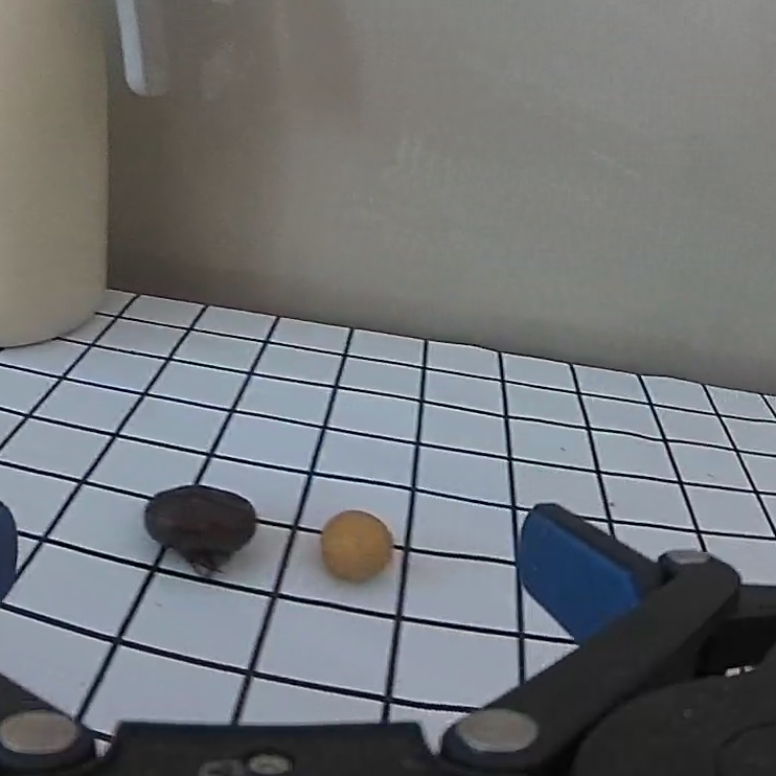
1. If a laser pointer held at the dark wrinkled fruit at (202, 518) put its dot on the small yellow round fruit at (356, 544), in which direction across the image was it shining, left or right?
right
2. Filling the blank in 'the dark wrinkled fruit at (202, 518) is to the ___ of the small yellow round fruit at (356, 544)', which word makes it false, right or left?
right
